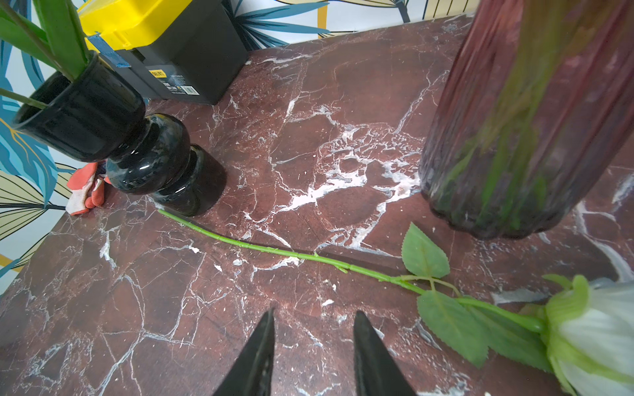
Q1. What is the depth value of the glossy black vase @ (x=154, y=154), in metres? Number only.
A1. 0.251

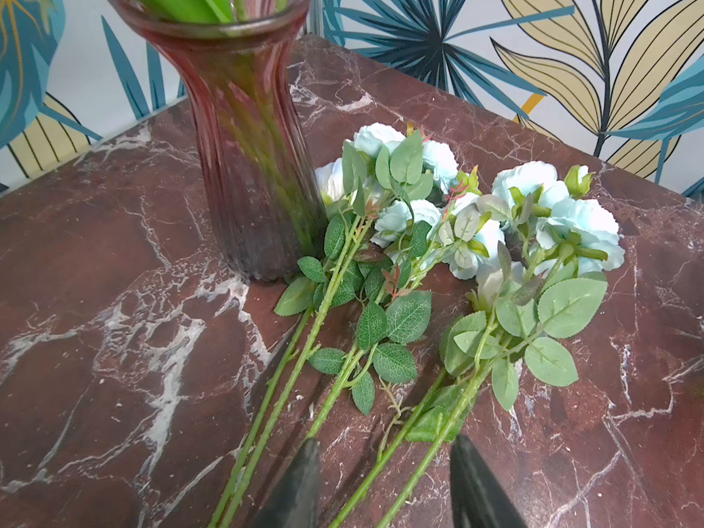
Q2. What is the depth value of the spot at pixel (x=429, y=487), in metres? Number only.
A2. 0.244

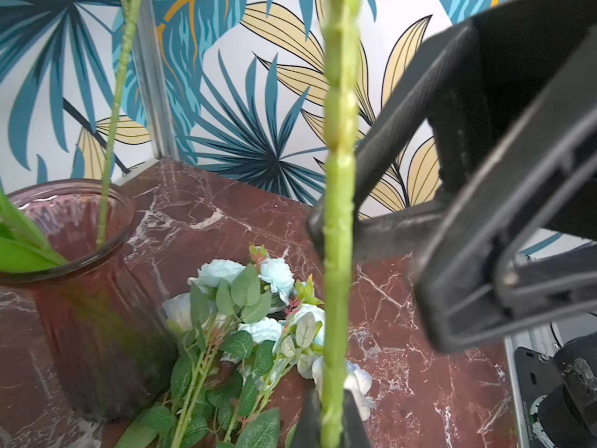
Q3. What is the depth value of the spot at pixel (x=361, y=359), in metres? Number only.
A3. 0.412

